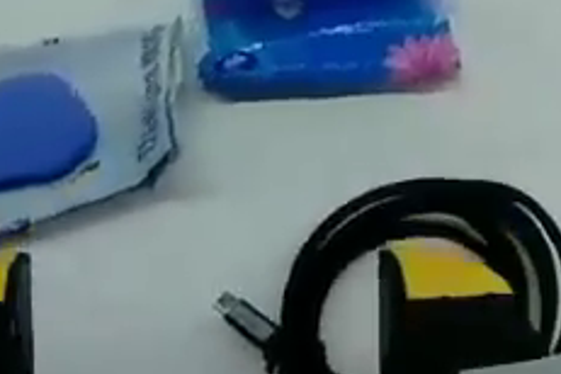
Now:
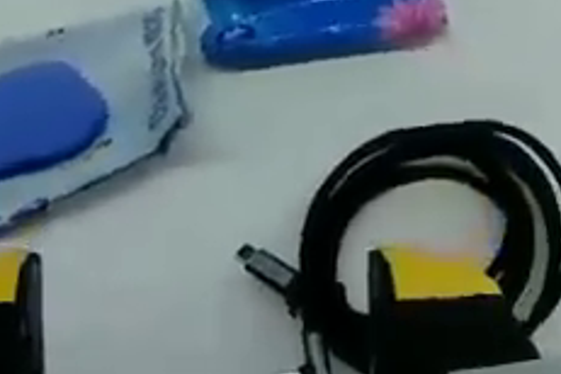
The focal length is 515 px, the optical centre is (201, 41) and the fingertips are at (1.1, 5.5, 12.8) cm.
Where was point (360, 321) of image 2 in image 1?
out of view
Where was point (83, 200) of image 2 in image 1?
[68, 223]
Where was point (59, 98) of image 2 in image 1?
[49, 113]
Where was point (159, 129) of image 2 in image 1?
[146, 161]
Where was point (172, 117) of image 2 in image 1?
[161, 151]
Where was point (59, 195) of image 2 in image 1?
[42, 217]
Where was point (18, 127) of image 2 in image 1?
[6, 140]
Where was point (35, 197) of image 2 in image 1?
[16, 217]
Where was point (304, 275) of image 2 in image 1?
[285, 331]
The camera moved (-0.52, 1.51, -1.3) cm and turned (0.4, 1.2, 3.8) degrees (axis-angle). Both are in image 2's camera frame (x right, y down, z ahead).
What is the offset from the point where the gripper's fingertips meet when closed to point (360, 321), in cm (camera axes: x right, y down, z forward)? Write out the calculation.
In image 1: out of view, so can't triangulate
Depth ≈ 15.1 cm
Right of the camera ≈ 5.5 cm
Down from the camera ≈ 9.6 cm
Offset = (right, down, depth) - fingertips = (5.5, 9.6, 15.1) - (1.1, 5.5, 12.8) = (4.4, 4.1, 2.3) cm
Would the fingertips close on that exact spot? no
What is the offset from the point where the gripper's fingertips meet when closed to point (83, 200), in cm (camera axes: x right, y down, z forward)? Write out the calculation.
In image 1: (68, 223)
Lens distortion: too large to triangulate
Depth ≈ 23.8 cm
Right of the camera ≈ -5.7 cm
Down from the camera ≈ 7.8 cm
Offset = (right, down, depth) - fingertips = (-5.7, 7.8, 23.8) - (1.1, 5.5, 12.8) = (-6.8, 2.3, 11.0) cm
Would the fingertips close on that exact spot? no
